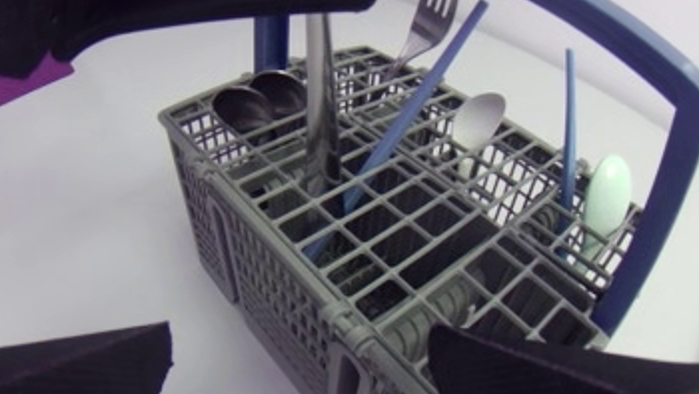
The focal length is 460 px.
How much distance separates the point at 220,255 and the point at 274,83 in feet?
0.31

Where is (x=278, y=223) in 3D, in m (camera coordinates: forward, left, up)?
(0.168, 0.026, -0.010)

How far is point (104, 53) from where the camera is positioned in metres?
0.58

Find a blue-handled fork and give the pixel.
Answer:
(416,95)

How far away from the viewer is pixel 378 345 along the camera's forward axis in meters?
0.13

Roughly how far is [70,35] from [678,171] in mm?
156

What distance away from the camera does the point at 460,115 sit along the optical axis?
0.20 meters

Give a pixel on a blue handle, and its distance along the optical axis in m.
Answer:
(642, 65), 0.095 m

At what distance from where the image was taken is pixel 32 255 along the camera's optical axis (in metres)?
0.29

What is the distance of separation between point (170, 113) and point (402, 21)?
54.9 cm

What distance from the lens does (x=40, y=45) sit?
0.08 metres

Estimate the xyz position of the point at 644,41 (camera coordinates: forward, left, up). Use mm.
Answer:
(93, -75, 40)

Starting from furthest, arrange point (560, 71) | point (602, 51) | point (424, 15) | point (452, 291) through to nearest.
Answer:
point (560, 71) > point (602, 51) > point (424, 15) > point (452, 291)

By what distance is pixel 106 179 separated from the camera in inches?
14.33

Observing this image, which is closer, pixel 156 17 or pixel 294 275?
pixel 156 17

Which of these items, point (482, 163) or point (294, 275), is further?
point (482, 163)

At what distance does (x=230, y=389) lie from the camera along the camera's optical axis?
0.763ft

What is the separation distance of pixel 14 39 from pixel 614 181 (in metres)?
0.20

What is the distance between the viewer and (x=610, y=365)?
5.8cm
